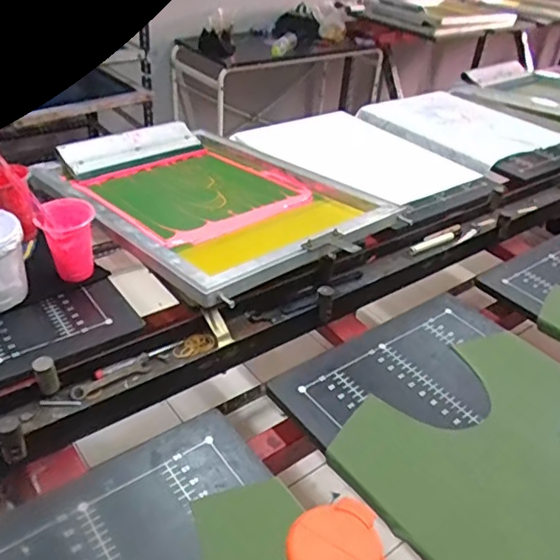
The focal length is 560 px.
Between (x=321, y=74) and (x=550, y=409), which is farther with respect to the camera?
(x=321, y=74)

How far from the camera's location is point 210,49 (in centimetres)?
224.8

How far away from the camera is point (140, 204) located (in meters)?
1.071

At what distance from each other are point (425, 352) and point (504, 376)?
0.372ft

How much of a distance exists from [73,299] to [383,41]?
2.105 meters

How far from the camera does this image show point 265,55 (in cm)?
254.1

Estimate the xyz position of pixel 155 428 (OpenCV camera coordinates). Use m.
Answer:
(-0.369, 0.439, 1.659)

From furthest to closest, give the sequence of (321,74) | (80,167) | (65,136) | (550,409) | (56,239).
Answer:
1. (321,74)
2. (65,136)
3. (80,167)
4. (56,239)
5. (550,409)

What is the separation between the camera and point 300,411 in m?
0.736

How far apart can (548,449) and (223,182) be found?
2.541 feet

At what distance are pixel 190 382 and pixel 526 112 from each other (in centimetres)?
140.8

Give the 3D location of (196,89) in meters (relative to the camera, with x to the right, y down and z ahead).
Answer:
(-0.365, -0.828, 2.436)

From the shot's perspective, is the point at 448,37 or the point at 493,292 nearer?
the point at 493,292

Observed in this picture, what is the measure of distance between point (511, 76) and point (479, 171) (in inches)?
26.07

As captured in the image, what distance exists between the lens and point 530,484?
68.3 centimetres

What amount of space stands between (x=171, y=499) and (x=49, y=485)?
0.146 meters

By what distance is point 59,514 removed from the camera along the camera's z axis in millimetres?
595

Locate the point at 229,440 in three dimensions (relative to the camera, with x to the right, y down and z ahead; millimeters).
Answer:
(-62, 196, 683)

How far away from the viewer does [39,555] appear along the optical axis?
0.562 metres

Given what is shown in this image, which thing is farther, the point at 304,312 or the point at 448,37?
the point at 448,37

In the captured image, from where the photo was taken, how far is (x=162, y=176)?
1.189m

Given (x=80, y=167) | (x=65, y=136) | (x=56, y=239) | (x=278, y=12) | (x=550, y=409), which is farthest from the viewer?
(x=278, y=12)

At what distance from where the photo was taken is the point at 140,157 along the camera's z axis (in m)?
1.234
